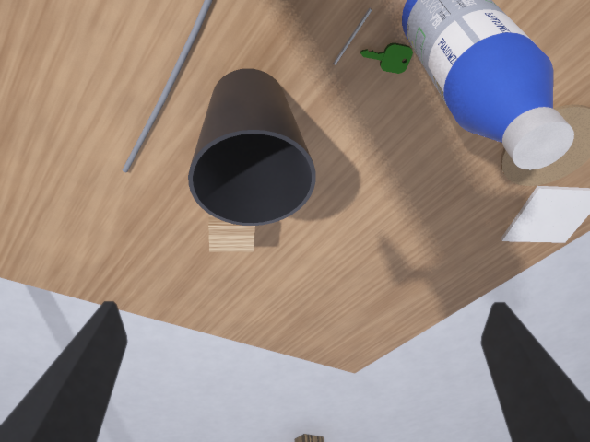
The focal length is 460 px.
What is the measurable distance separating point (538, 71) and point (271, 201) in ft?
0.642

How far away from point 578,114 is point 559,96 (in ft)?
0.102

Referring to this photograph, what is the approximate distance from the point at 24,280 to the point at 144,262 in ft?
0.454

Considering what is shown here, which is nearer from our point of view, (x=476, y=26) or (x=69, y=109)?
(x=476, y=26)

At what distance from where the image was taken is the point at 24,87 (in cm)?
35.6

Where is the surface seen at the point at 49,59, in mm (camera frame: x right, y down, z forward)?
(-183, -121, 342)

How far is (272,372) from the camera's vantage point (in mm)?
2492

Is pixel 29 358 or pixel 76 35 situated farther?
pixel 29 358

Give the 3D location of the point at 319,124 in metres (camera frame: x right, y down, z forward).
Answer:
(0.022, -0.086, 0.408)

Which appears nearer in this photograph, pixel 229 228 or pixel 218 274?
pixel 229 228

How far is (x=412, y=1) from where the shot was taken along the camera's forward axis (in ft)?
1.077

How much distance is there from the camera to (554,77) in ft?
1.304

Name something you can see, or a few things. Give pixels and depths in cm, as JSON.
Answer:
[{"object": "cup", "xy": [251, 161], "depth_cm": 38.1}, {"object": "tile", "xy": [549, 215], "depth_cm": 52.5}, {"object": "bottle", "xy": [489, 76], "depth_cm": 24.6}, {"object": "coaster", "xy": [564, 164], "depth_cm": 46.9}, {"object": "key", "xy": [392, 57], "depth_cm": 36.5}, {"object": "block", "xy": [230, 236], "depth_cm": 43.0}]

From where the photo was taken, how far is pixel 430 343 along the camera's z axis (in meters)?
2.427

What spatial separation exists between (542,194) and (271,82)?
33.0 centimetres

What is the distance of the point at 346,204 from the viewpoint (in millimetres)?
486

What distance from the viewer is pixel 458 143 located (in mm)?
440

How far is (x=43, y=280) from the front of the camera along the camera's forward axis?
0.526m
